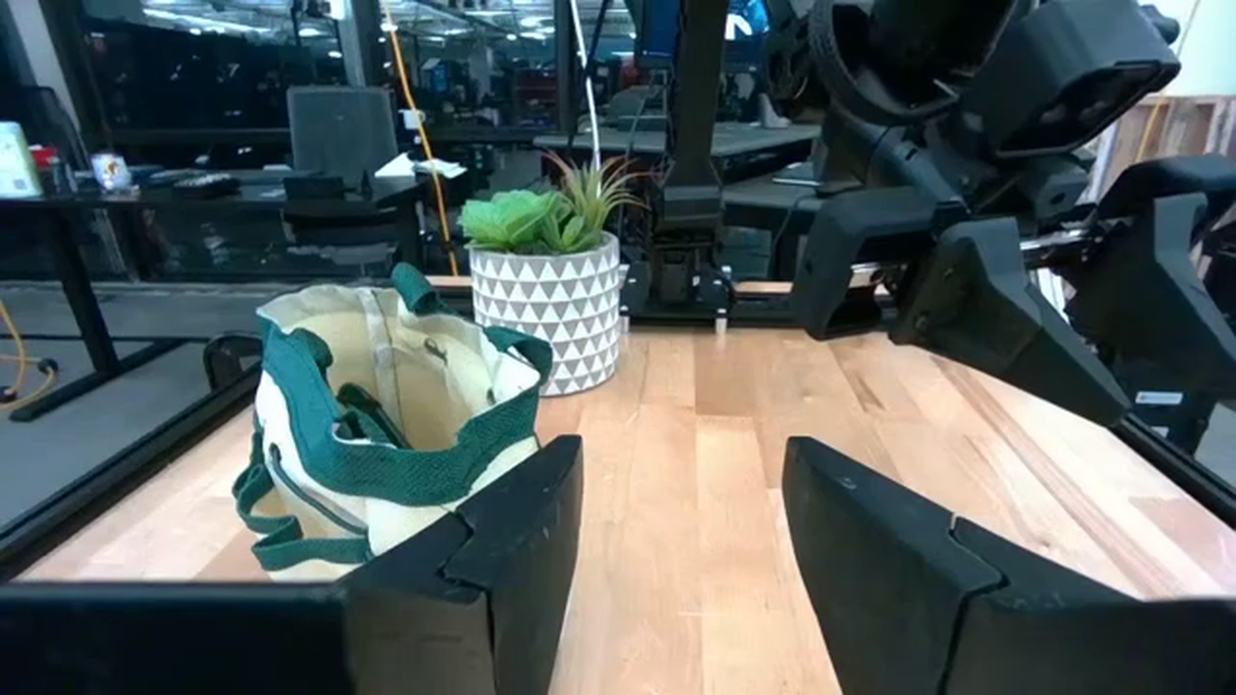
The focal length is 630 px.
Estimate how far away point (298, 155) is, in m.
2.84
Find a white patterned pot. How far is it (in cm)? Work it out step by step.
Position in the image: (547, 296)
Opposite edges: (543, 258), (561, 394)
Apparent span = sqrt((561 - 543)^2 + (394 - 258)^2) = 137 px
True span: about 12.2 cm
Distance from the camera = focal length * true span / apparent span = 630 * 12.2 / 137 = 56.1 cm
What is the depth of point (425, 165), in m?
2.47
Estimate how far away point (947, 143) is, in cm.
27.7
